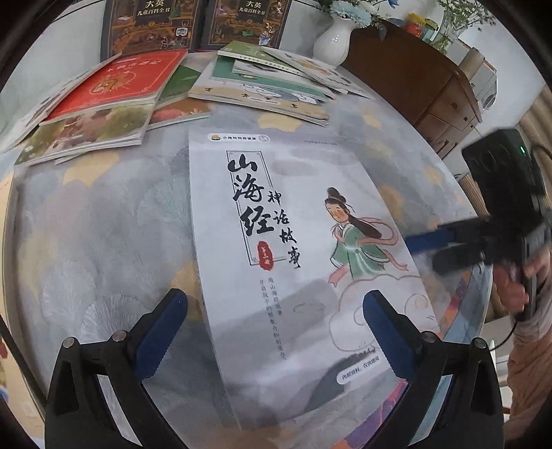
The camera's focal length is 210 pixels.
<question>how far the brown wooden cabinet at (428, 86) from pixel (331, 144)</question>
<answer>About 0.46 meters.</answer>
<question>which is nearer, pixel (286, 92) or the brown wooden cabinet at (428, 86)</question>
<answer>Pixel (286, 92).</answer>
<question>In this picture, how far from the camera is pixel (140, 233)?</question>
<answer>About 0.12 meters.</answer>
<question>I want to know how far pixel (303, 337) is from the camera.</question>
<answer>About 0.12 meters.</answer>
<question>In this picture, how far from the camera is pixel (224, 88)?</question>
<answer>About 0.20 meters.</answer>
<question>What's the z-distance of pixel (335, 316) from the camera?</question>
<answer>About 0.13 meters.</answer>
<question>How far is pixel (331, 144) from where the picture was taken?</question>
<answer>About 0.22 meters.</answer>
